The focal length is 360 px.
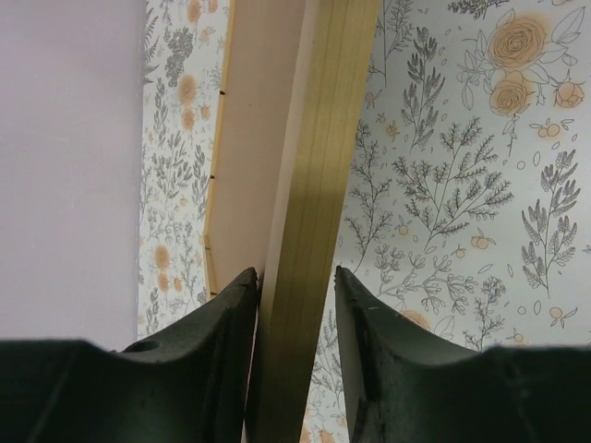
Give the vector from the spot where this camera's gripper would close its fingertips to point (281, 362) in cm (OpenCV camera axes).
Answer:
(-0.3, 1.9, -5.0)

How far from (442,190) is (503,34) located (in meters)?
0.131

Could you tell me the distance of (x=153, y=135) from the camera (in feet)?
1.861

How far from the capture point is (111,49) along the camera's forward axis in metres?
0.542

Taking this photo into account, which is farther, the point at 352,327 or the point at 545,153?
the point at 545,153

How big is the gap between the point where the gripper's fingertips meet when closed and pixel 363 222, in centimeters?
22.7

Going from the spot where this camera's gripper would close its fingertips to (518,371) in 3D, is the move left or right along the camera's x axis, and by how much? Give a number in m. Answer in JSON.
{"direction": "right", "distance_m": 0.021}

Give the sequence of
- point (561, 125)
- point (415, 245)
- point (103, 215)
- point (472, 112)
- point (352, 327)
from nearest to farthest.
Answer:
point (352, 327) < point (561, 125) < point (472, 112) < point (415, 245) < point (103, 215)

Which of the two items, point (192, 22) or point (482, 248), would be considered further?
point (192, 22)

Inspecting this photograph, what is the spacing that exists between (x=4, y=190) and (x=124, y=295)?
0.237 m

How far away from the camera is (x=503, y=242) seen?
0.962 feet

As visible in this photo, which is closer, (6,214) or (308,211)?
(308,211)

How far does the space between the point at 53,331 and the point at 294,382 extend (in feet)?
1.893

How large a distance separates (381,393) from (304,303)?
0.044m

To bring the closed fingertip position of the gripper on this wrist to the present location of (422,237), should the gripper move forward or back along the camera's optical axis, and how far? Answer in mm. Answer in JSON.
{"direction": "forward", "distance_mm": 183}

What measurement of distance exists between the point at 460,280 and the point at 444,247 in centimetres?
3.1

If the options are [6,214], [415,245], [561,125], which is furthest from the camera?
[6,214]

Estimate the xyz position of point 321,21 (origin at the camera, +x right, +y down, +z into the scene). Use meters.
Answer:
(0.005, -0.047, 0.083)

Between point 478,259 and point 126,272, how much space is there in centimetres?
54.1

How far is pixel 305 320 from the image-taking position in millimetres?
98

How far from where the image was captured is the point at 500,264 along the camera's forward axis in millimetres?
296

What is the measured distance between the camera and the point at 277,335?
0.097 meters

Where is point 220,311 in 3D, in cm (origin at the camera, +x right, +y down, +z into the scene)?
(-2.0, 2.2, 9.0)

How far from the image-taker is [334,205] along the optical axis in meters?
0.093

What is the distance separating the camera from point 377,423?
0.224 feet

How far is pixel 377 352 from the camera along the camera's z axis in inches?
2.22

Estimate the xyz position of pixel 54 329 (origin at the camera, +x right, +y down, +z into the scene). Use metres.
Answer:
(-0.366, 0.160, 0.533)
